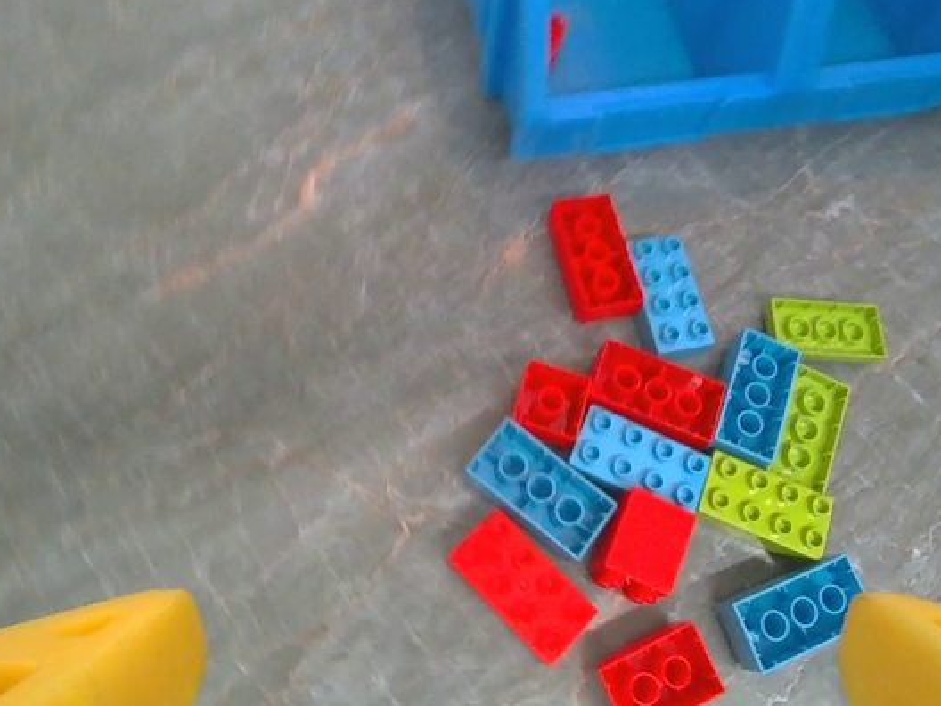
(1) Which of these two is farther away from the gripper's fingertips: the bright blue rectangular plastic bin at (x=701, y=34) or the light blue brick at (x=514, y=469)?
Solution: the bright blue rectangular plastic bin
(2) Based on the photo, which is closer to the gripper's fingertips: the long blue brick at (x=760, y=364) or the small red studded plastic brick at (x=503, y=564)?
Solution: the small red studded plastic brick
